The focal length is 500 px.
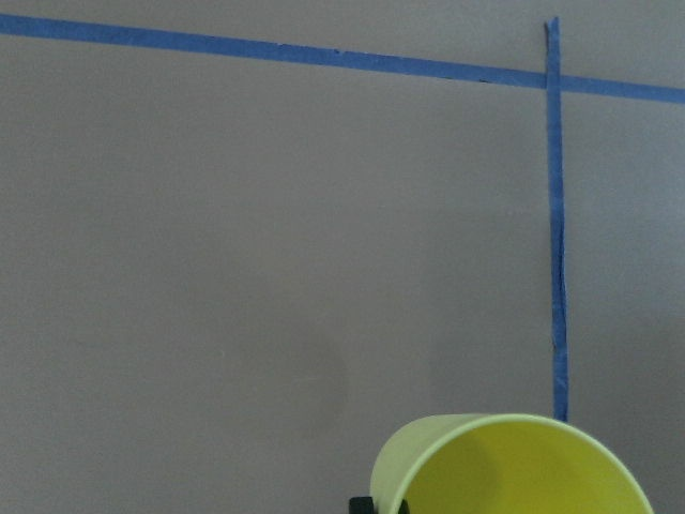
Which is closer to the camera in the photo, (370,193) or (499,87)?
(370,193)

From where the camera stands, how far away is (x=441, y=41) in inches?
11.30

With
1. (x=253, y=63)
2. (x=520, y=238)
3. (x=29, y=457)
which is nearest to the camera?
(x=29, y=457)

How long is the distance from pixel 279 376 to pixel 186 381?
0.045 meters

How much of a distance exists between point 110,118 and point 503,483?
0.809ft

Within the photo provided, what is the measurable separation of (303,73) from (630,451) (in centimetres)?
29.1

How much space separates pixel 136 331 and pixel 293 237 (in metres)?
0.090

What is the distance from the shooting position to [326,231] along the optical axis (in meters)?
0.265

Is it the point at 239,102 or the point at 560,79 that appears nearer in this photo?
the point at 239,102

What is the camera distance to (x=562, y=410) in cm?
28.8

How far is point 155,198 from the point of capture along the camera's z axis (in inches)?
9.71

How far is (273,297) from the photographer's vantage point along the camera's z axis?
25.6cm

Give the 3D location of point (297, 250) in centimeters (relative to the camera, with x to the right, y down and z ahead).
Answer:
(-2.4, -0.5, 26.0)

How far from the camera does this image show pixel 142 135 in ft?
0.811

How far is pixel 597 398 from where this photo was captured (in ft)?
0.966

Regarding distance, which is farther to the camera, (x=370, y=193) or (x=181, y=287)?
(x=370, y=193)

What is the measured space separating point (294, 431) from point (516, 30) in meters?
0.263

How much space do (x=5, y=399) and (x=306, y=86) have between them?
211 millimetres

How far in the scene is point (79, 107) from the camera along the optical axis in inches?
9.50

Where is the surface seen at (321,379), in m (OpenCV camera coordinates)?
(-0.011, 0.062, 0.258)

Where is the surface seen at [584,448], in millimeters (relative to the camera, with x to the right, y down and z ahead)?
(89, 69, 182)

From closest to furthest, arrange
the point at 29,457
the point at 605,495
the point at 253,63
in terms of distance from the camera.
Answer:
the point at 605,495 < the point at 29,457 < the point at 253,63

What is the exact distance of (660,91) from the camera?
0.320 meters
